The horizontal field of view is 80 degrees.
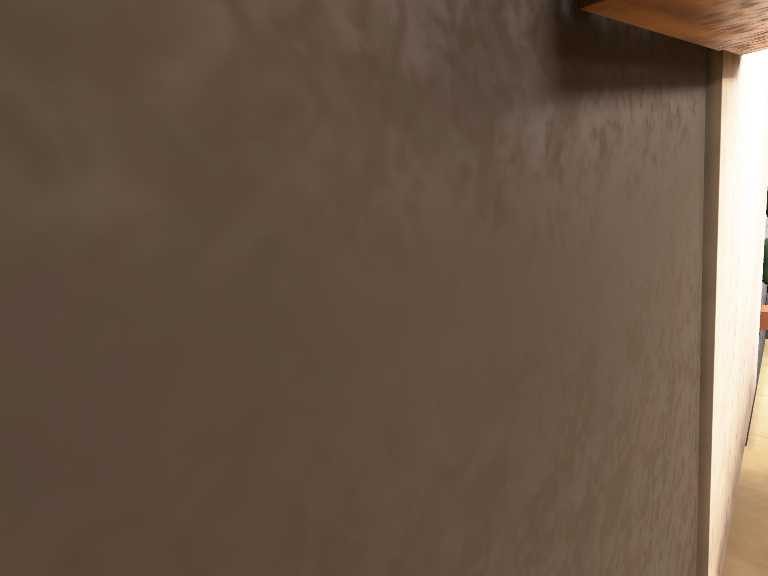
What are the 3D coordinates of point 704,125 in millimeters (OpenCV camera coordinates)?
(725, -367, 1034)

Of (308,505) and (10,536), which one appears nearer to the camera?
(10,536)

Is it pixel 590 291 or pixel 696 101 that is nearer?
pixel 590 291

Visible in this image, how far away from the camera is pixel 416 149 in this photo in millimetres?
276

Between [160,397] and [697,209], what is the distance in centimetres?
118.7

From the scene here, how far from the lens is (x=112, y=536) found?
0.531 feet

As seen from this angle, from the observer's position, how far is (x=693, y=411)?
1.162 m

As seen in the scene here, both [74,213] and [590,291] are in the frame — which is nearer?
[74,213]

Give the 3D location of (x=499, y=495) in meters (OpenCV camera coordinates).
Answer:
(0.097, 0.174, 0.384)

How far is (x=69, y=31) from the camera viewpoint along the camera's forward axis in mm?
144

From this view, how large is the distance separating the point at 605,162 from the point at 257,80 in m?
0.469

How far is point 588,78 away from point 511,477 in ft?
1.337

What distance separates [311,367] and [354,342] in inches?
1.20

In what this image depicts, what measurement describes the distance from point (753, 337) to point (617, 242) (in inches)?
92.89

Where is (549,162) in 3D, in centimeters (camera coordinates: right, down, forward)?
(15.2, -11.5, 42.0)

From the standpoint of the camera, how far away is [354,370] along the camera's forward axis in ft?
0.811

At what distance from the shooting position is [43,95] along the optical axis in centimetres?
14.0

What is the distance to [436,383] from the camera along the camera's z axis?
12.03 inches

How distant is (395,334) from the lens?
0.889ft

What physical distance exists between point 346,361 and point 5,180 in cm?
15.8

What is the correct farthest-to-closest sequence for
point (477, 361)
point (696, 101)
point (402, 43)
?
point (696, 101) > point (477, 361) > point (402, 43)

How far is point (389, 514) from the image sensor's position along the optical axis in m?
0.277

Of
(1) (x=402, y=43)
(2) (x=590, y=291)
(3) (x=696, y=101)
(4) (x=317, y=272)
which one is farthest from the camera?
(3) (x=696, y=101)
